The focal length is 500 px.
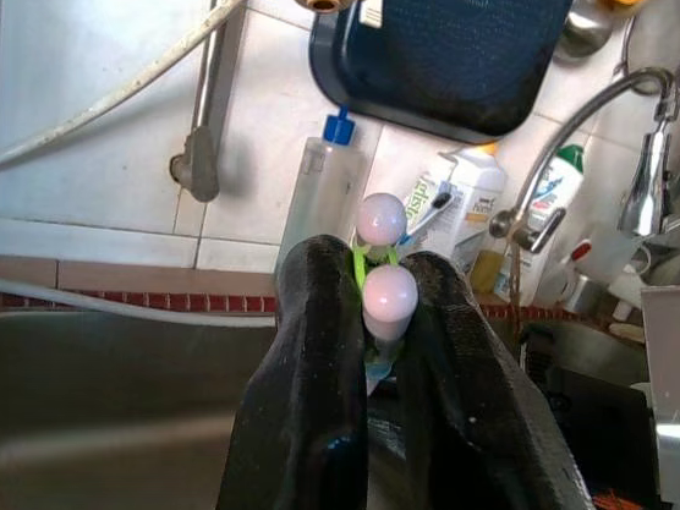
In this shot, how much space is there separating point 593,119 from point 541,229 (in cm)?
18.5

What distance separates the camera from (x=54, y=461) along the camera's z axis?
426mm

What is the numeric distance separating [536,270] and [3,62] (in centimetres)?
67.7

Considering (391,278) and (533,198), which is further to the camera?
(533,198)

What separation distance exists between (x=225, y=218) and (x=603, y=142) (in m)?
0.575

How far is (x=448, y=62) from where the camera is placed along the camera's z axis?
52.4 centimetres

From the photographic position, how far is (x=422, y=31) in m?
0.500

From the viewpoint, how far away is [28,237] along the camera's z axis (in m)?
0.454

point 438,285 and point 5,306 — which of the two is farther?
point 5,306

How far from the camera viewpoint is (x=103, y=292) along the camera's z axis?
1.449 feet

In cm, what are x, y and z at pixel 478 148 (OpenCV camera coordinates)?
(17.6, -13.5, 62.3)

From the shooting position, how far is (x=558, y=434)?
0.207 ft

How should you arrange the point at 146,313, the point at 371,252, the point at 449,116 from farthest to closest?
the point at 449,116, the point at 146,313, the point at 371,252

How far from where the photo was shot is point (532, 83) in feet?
1.858

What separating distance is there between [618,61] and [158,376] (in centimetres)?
73.3

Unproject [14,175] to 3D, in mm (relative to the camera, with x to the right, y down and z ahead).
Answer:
(-286, -70, 430)

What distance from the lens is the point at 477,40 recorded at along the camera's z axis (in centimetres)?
52.3

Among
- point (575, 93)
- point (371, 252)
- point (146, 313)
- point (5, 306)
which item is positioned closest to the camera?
point (371, 252)

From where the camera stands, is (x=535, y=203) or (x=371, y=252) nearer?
(x=371, y=252)

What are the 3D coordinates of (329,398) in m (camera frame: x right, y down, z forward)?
(-0.001, 0.018, 0.061)

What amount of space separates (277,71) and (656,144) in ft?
1.619

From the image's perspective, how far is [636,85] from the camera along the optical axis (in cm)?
69.4

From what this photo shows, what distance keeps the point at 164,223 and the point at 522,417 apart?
49.9 centimetres
